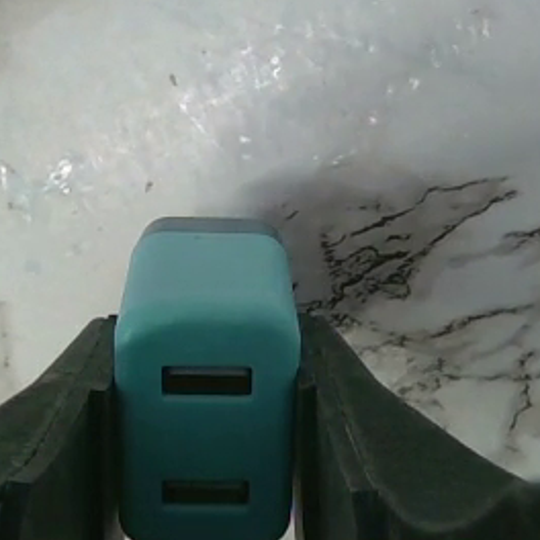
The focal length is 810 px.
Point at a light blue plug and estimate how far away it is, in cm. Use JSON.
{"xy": [209, 340], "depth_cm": 10.9}
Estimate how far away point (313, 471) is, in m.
0.111
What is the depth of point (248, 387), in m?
0.111
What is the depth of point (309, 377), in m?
0.111
